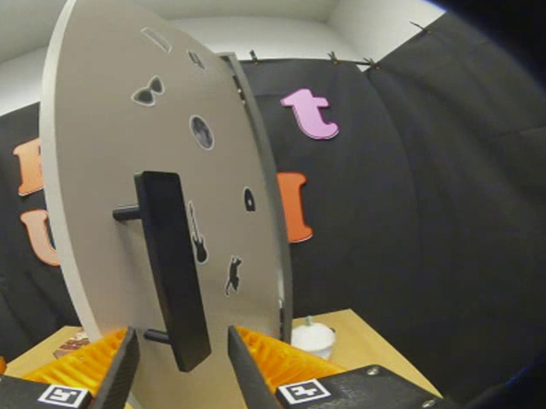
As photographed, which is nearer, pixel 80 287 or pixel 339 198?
pixel 80 287

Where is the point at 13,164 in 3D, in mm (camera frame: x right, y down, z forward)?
(-1101, -243, 789)

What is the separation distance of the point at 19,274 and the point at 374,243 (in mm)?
1583

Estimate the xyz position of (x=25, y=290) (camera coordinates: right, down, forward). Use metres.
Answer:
(-1.058, 0.435, 0.780)

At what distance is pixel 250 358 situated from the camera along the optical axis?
0.340 ft

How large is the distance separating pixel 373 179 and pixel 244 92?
0.845m

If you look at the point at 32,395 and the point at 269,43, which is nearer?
the point at 32,395

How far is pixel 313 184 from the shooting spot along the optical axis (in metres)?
1.118

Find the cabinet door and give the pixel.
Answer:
(105, 192)

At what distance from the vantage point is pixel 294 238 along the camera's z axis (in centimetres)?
108.1

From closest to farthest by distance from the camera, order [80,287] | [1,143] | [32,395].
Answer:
1. [32,395]
2. [80,287]
3. [1,143]

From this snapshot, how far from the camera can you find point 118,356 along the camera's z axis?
0.090 metres

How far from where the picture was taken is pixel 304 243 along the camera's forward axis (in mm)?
1092

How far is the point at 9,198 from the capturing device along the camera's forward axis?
770mm

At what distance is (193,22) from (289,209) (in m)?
1.664

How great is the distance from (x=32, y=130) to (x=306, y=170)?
1231 millimetres

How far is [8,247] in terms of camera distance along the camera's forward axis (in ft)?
2.461

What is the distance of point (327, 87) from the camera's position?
3.914 ft
